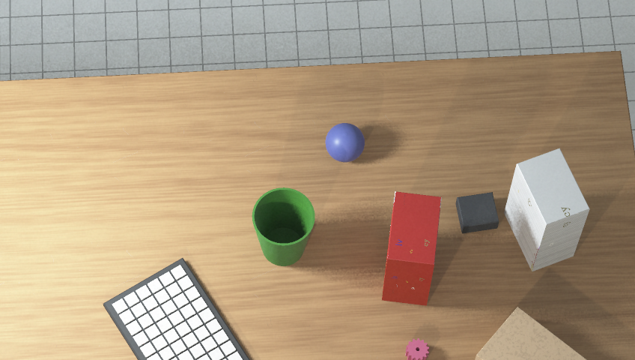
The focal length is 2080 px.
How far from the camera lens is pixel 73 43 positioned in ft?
12.627

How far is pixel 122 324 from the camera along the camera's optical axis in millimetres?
2894

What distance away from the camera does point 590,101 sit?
10.058 ft

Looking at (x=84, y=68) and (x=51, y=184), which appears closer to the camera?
(x=51, y=184)

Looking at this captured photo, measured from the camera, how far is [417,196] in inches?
111.29

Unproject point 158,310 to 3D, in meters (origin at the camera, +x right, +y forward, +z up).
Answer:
(-0.222, 2.900, -0.182)

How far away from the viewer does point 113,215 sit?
2.976 meters

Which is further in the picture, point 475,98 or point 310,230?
point 475,98

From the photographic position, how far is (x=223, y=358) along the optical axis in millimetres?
2876

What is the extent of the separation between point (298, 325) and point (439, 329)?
0.647 feet

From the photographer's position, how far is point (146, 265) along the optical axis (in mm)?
2946

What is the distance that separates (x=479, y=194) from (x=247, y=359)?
1.347ft

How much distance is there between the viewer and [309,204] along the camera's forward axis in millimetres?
2871

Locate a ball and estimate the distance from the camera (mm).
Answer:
[344,142], 2971 mm

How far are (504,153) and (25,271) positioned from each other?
711 mm

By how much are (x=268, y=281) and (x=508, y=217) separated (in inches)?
14.00

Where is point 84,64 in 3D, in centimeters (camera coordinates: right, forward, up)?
(-42.8, 383.2, 21.3)

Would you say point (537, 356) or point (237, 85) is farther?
point (237, 85)
